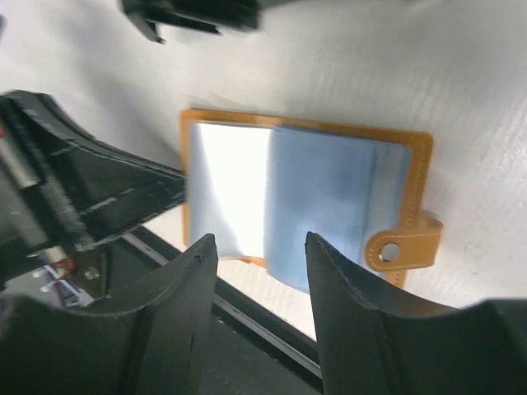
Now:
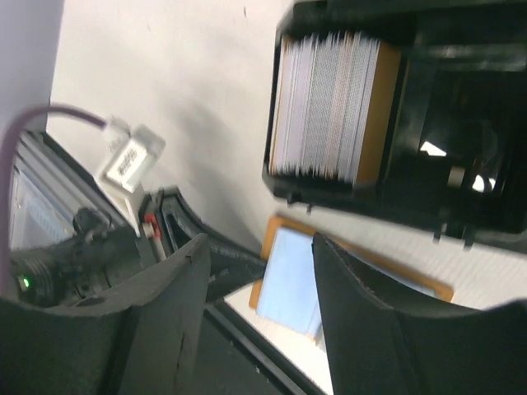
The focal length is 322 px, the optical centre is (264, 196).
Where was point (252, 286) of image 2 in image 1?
[190, 217]
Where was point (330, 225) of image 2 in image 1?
[260, 99]
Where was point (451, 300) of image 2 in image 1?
[442, 154]
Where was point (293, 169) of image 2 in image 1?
out of view
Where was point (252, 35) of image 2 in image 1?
out of view
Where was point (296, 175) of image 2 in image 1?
out of view
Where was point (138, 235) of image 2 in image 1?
out of view
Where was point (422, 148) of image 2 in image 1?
out of view
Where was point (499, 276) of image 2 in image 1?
[506, 91]
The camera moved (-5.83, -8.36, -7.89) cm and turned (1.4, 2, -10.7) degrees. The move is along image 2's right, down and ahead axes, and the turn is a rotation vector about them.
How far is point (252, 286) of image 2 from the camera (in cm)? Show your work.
Match in image 1: (190, 217)
Lens distortion: small
Without the rotation = (190, 217) rotated by (-1.4, -2, 10.7) degrees = (175, 210)
Parallax in x = 175 - 252 = -77 px
Pixels from centre = 175 - 264 = -89 px
Depth = (focal length * move right - pixels from centre * move ahead) / parallax = (322 * (-5.83) - (-89) * (-7.89)) / (-77) = (-1877.26 - 702.21) / (-77) = -2579.47 / (-77) = 33.5 cm
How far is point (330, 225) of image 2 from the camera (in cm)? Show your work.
Match in image 1: (260, 99)
Lens distortion: small
Without the rotation = (260, 99) rotated by (-1.4, -2, 10.7) degrees = (266, 107)
Parallax in y = 107 - 225 = -118 px
Pixels from centre = 107 - 196 = -89 px
Depth = (focal length * move down - pixels from centre * move ahead) / parallax = (322 * (-8.36) - (-89) * (-7.89)) / (-118) = (-2691.92 - 702.21) / (-118) = -3394.13 / (-118) = 28.8 cm
